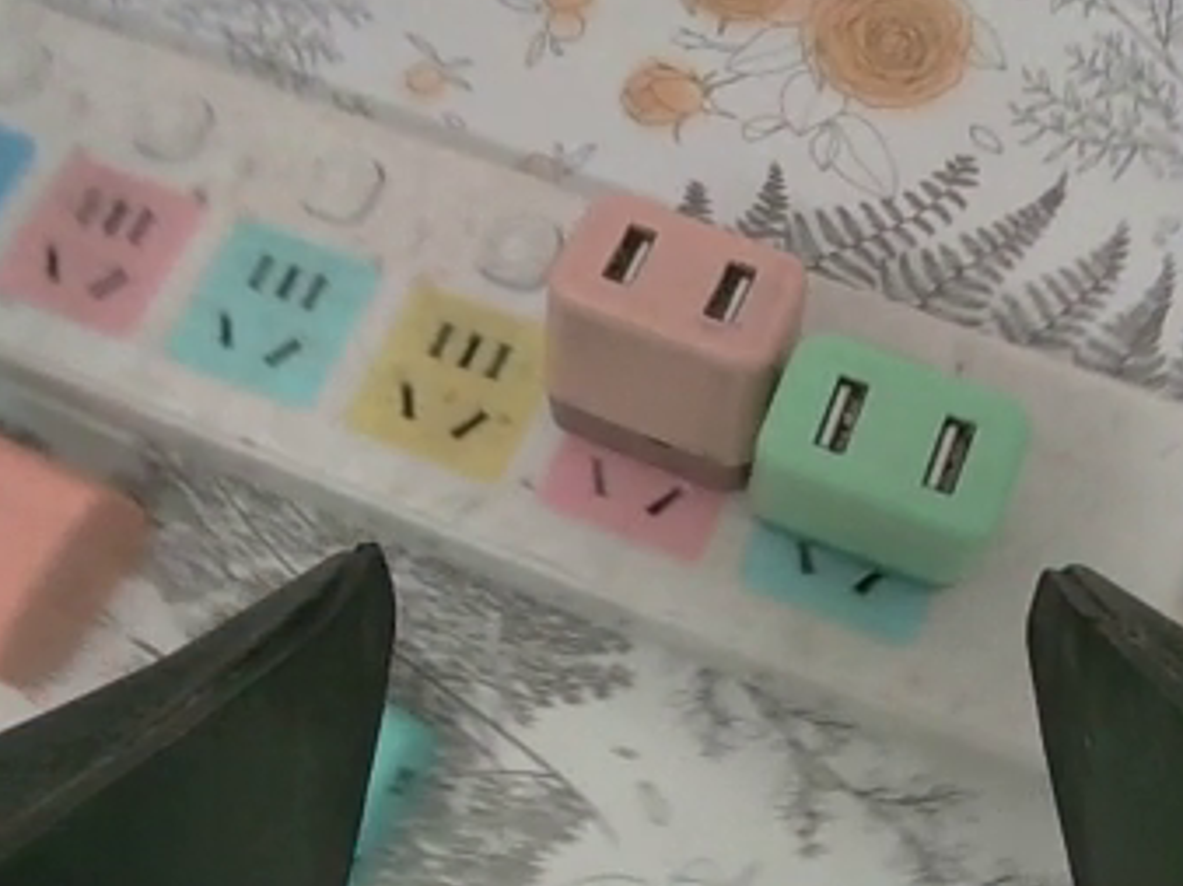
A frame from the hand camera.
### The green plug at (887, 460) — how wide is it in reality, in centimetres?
4.0 cm

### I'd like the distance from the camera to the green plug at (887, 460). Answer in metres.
0.215 m

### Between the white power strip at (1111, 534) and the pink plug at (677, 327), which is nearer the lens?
the pink plug

